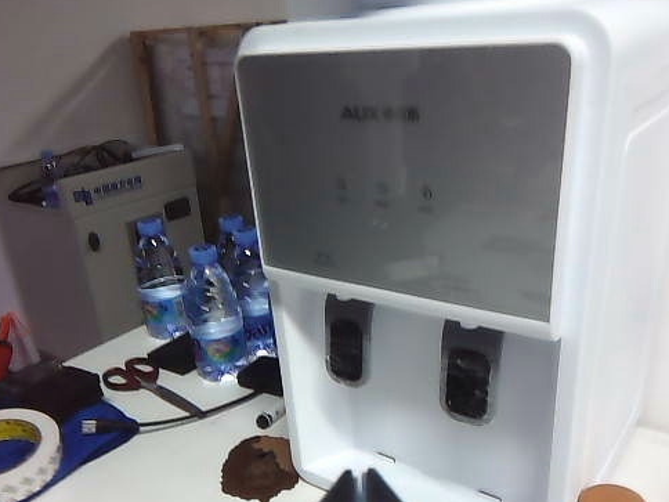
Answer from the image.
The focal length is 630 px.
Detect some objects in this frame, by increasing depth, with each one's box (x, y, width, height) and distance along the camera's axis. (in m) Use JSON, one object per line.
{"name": "plastic water bottle", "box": [184, 243, 63, 139], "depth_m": 0.743}
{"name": "plastic water bottle", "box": [234, 227, 42, 131], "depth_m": 0.787}
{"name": "scissors", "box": [102, 357, 103, 59], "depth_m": 0.789}
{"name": "plastic water bottle", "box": [217, 214, 28, 65], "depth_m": 0.829}
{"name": "plastic water bottle", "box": [134, 217, 53, 122], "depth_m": 0.856}

